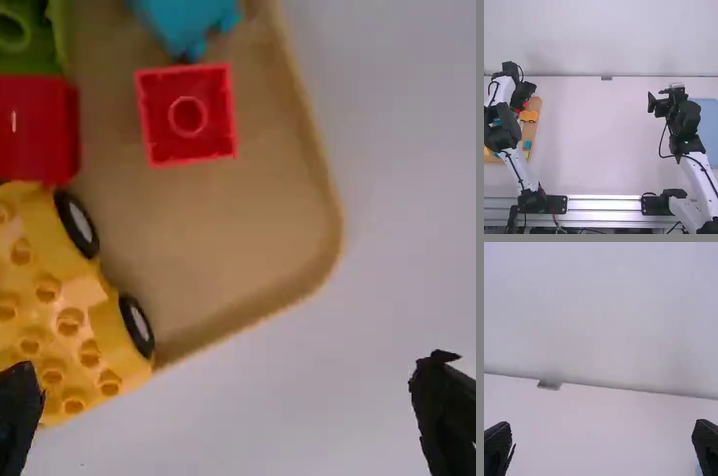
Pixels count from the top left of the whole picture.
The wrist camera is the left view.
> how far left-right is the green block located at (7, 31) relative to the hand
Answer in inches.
2.7 inches to the left.
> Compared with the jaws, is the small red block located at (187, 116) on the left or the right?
Left.
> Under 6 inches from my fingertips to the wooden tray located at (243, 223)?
Yes.
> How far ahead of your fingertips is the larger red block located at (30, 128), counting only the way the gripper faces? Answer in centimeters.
Around 5.6 centimeters.
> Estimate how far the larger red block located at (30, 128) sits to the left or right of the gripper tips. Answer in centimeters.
6.3 centimeters to the left.
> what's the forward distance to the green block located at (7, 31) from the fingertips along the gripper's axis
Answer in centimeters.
Around 6.6 centimeters.
